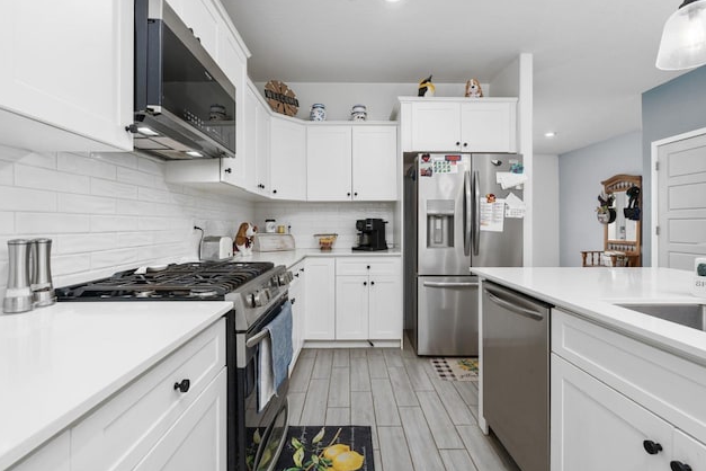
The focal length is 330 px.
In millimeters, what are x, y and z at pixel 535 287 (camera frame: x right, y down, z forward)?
(718, 206, 1288)

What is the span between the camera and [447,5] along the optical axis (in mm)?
2341

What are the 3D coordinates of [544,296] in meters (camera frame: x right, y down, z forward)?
(0.69, 0.22, 1.18)

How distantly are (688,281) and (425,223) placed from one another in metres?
1.71

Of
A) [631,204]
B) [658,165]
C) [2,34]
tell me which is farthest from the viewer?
[631,204]

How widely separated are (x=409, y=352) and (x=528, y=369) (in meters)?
1.77

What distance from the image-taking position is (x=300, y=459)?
161 cm

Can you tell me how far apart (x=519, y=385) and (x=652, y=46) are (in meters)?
3.44

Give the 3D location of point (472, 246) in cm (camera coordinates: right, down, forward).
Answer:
(105, 9, 288)

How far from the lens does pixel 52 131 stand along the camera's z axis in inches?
34.3

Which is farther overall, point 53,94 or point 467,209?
point 467,209

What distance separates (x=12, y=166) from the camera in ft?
3.42

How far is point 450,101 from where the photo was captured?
3023 mm

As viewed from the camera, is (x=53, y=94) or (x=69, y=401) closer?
(x=69, y=401)

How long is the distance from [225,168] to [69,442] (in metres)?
1.61

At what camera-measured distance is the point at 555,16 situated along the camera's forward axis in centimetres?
249

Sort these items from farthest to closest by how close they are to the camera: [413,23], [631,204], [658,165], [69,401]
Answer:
[631,204]
[658,165]
[413,23]
[69,401]

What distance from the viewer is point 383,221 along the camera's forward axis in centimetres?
332

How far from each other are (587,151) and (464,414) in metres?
6.73

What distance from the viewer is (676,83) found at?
3672 millimetres

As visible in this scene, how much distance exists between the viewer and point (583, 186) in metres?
6.65

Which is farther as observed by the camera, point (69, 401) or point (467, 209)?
point (467, 209)

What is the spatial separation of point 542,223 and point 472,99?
5530 mm
